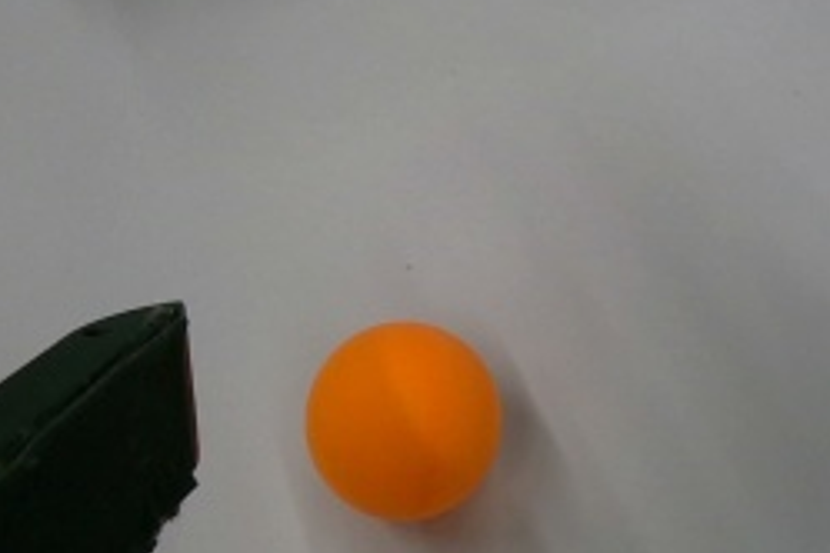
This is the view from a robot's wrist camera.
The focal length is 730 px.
gripper aperture needed for the ball?
Answer:
38 mm.
What's the distance to the ball from the camera position?
Answer:
135 mm.
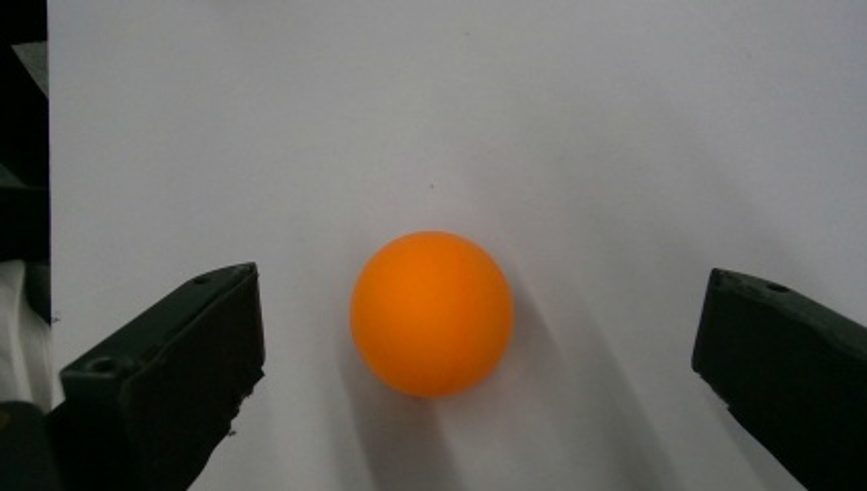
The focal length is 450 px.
What's the distance to the ball from the camera position?
Answer:
96 mm.
